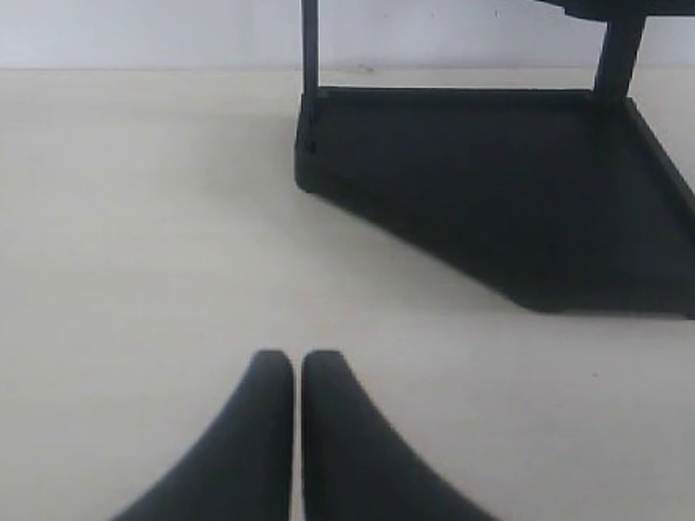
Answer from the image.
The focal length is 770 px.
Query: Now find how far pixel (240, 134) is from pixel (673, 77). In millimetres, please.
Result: 359 mm
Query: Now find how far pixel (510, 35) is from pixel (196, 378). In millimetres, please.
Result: 430 mm
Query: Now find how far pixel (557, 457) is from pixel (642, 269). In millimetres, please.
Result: 129 mm
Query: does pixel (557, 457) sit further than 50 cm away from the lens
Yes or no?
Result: no
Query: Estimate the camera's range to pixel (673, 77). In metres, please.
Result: 0.649 m
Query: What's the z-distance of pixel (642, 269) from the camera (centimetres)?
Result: 41.5 cm
